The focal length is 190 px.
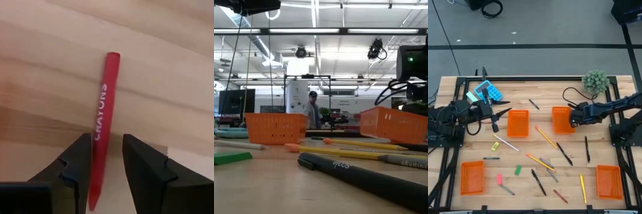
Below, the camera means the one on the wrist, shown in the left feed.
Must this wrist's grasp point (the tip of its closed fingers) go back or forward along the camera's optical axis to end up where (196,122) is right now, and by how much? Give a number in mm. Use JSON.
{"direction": "forward", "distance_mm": 20}

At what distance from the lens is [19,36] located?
105 mm

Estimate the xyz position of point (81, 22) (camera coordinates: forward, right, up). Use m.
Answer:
(0.114, -0.015, 0.050)

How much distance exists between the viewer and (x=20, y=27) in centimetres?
10.6

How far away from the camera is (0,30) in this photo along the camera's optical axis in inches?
4.06

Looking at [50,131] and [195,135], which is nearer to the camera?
[50,131]

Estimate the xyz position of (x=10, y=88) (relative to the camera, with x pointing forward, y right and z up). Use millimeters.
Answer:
(103, -54, 10)

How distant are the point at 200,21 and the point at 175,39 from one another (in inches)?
0.90

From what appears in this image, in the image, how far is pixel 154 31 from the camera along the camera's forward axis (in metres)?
0.125

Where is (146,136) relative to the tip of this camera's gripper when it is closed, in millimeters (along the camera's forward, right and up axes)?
(12, 23, 1)

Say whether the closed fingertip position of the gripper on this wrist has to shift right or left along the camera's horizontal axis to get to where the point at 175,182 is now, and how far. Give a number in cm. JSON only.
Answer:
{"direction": "right", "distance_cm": 1.9}

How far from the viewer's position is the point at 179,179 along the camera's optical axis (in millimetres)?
62

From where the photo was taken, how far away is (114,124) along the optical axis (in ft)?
0.385

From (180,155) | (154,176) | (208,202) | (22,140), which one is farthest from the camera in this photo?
(180,155)

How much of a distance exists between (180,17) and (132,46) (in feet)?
0.130

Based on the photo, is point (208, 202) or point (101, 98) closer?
point (208, 202)

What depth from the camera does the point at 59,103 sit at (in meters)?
0.109

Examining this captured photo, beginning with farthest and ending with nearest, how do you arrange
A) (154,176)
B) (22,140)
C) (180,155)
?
(180,155) > (22,140) > (154,176)

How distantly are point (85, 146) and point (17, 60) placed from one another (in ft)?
0.205

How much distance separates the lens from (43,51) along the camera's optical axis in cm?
10.8

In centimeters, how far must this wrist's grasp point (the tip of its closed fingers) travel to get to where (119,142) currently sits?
0.9

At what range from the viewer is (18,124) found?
10.4cm

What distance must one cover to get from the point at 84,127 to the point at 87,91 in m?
0.021

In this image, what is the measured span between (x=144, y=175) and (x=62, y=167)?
0.033m

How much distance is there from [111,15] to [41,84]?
59 millimetres

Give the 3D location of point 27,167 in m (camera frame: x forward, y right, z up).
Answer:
(0.104, -0.044, -0.034)

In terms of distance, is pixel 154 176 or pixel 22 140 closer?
pixel 154 176
